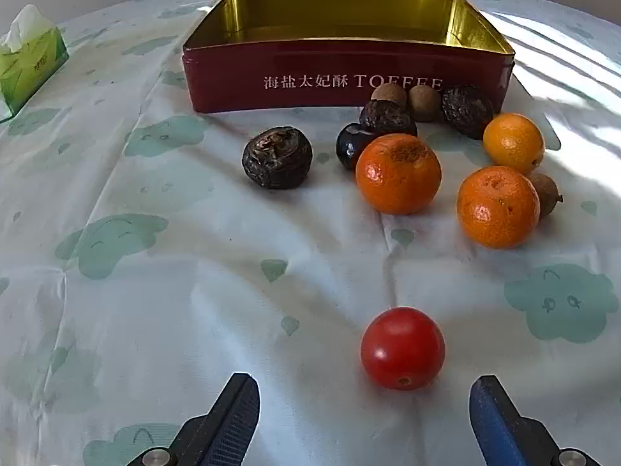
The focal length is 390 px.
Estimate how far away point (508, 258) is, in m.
0.19
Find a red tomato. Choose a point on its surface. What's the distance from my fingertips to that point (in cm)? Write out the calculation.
Where the fingertips would meet: at (362, 378), depth ~ 13.1 cm
Red tomato: at (401, 345), depth ~ 13.2 cm
Forward = object depth - fingertip depth = 13.2 - 13.1 = 0.1 cm
Right of the fingertips ~ 1.3 cm
Down from the fingertips ~ -1.2 cm
Distance = sqrt(forward**2 + right**2 + down**2) = sqrt(0.1**2 + 1.3**2 + (-1.2)**2) = 1.8 cm
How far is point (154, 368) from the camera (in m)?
0.14
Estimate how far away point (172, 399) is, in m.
0.14
